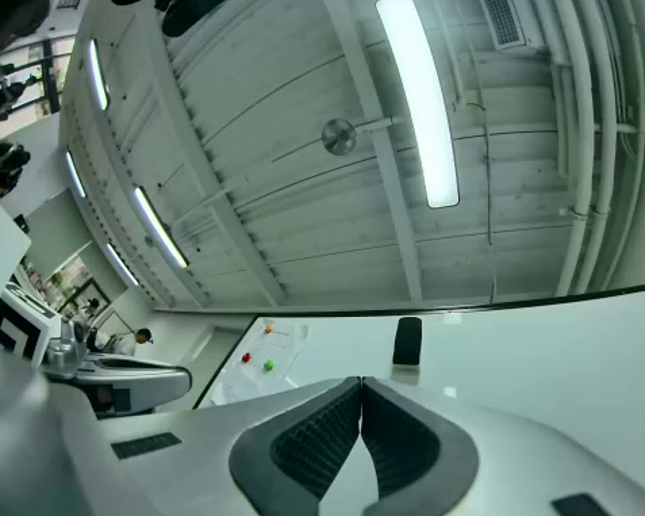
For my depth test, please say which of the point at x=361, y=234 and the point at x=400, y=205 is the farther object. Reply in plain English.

In this photo, of the point at x=361, y=234 and the point at x=400, y=205, the more distant one is the point at x=361, y=234.

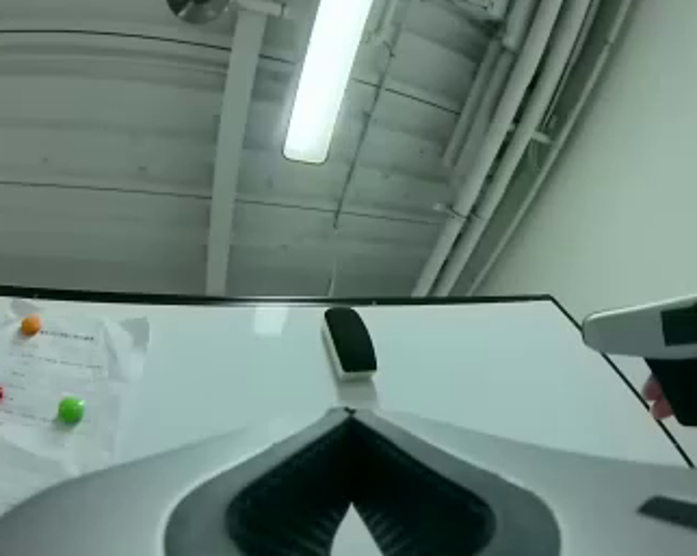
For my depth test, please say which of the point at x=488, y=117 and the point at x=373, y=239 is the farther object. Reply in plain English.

In this photo, of the point at x=488, y=117 and the point at x=373, y=239, the more distant one is the point at x=373, y=239.

